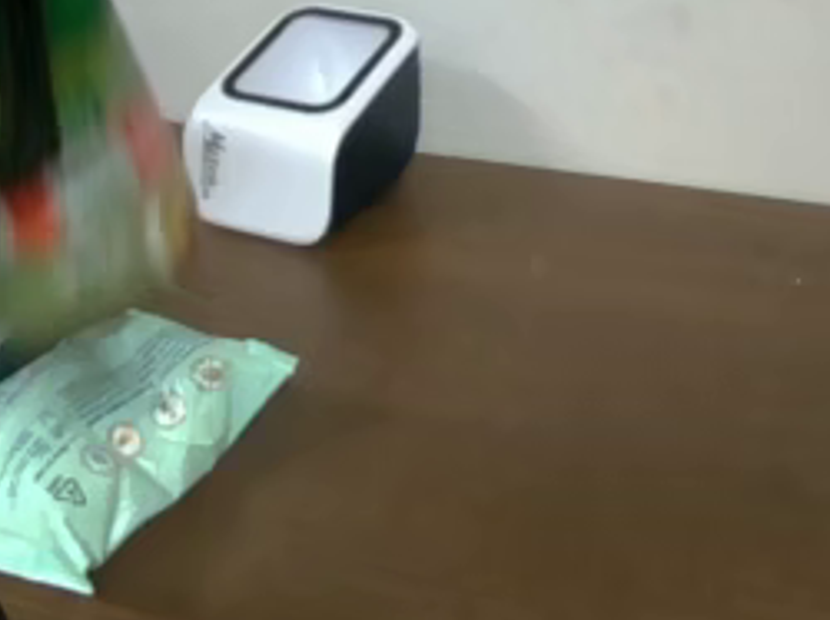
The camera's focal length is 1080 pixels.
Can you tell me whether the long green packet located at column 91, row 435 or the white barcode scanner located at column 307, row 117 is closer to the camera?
The long green packet is in front.
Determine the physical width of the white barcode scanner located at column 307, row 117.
The white barcode scanner located at column 307, row 117: about 14.3 cm.
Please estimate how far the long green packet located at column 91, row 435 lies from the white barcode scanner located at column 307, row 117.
23.2 cm
